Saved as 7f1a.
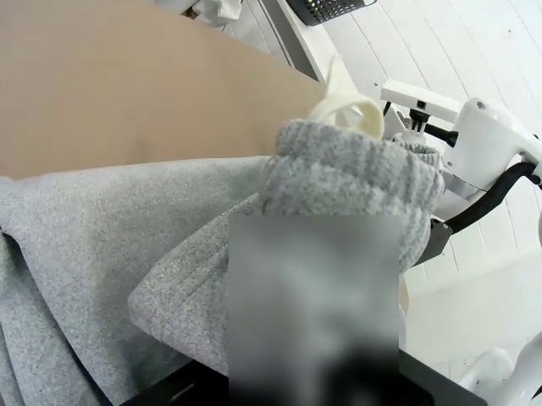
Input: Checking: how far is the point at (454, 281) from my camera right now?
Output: about 1504 mm
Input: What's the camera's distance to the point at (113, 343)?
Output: about 120 mm
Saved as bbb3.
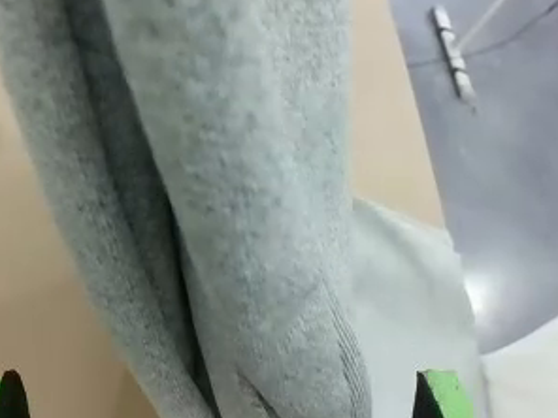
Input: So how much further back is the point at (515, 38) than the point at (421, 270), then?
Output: about 2299 mm
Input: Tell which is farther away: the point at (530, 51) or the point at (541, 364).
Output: the point at (530, 51)
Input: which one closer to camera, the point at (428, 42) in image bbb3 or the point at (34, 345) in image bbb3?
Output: the point at (34, 345) in image bbb3
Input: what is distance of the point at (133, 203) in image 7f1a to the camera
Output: about 161 mm
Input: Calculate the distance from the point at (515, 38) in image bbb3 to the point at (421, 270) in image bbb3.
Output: about 2622 mm
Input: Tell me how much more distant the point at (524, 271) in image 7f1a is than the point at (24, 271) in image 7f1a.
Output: about 1193 mm
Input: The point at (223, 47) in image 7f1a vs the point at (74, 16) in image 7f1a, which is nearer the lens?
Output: the point at (74, 16) in image 7f1a
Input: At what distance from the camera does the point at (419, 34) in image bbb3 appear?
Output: about 2583 mm
